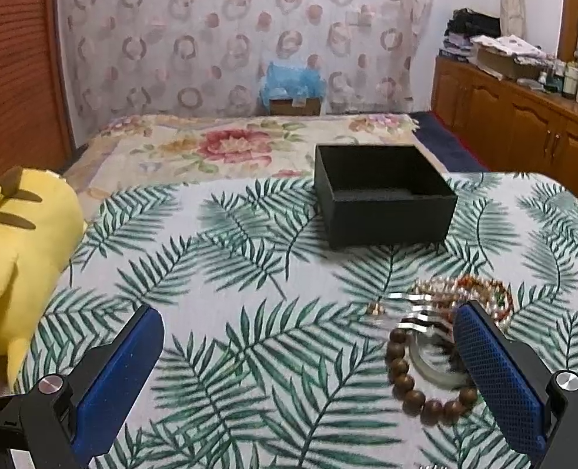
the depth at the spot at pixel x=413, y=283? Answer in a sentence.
The distance from the camera to the spot at pixel x=413, y=283 is 31.1 cm.
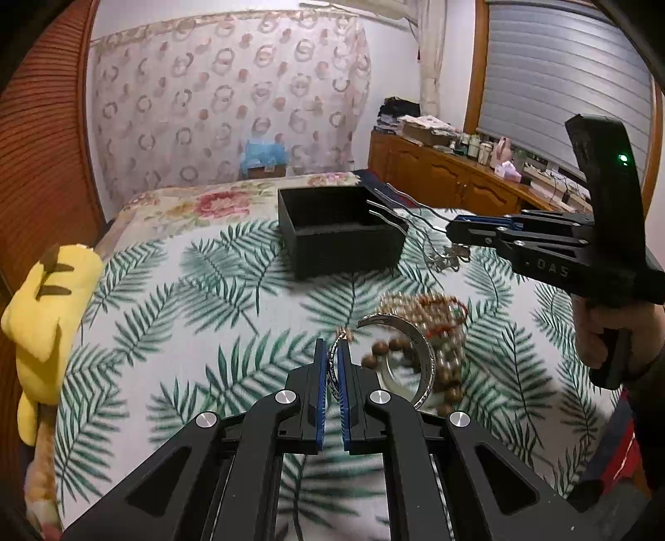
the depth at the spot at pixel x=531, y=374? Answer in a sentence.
The distance from the camera to the spot at pixel x=531, y=374 is 18.9 cm.
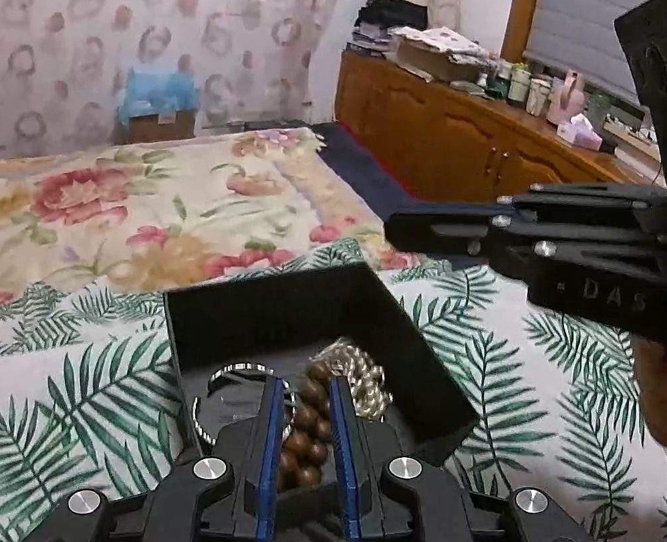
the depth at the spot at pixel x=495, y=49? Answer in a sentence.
The distance from the camera to the spot at pixel x=495, y=49 is 168.0 cm.
